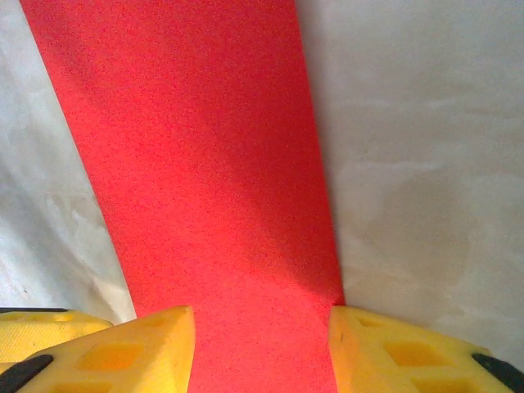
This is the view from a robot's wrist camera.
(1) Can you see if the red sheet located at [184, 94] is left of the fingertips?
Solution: yes
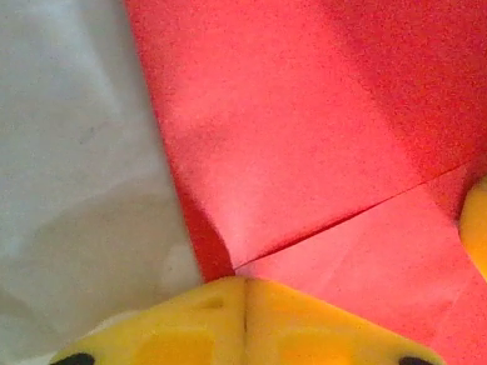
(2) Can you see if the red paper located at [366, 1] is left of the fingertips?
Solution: no
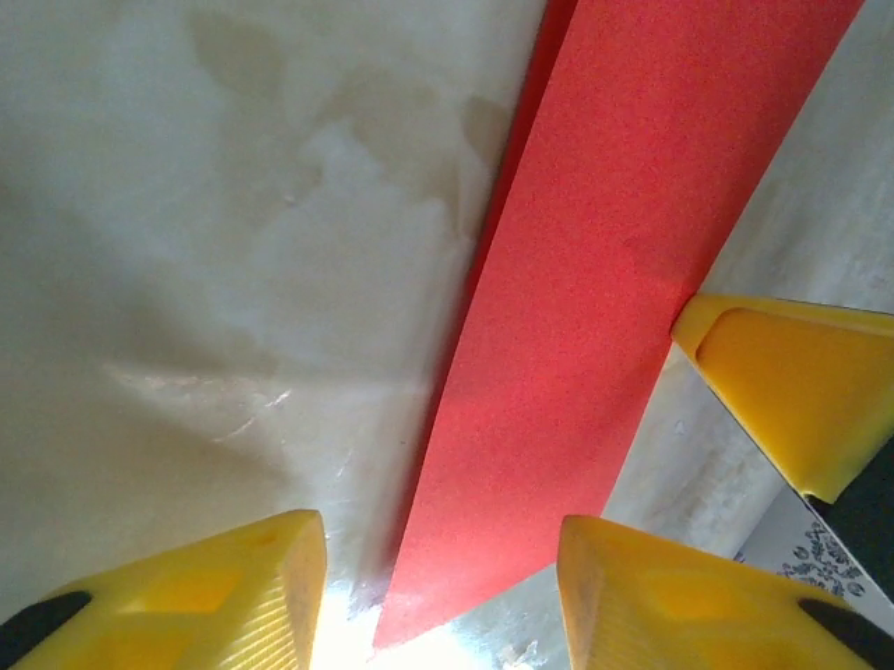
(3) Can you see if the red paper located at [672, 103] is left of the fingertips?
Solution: no
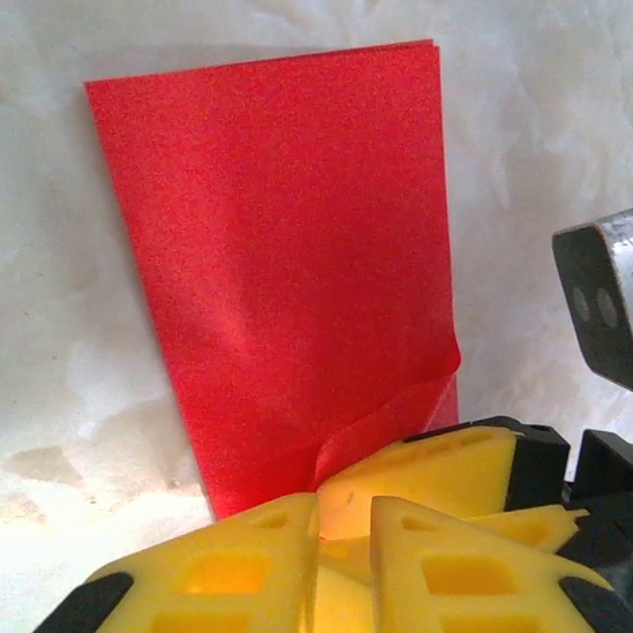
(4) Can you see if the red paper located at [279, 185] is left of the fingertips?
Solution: yes
